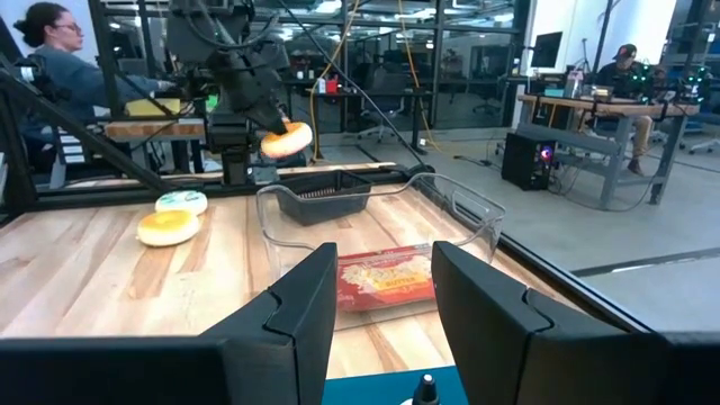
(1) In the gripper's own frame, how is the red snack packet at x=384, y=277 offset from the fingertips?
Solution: right by 17 millimetres; down by 170 millimetres; forward by 260 millimetres
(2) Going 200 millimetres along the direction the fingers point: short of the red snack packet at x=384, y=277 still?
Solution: yes
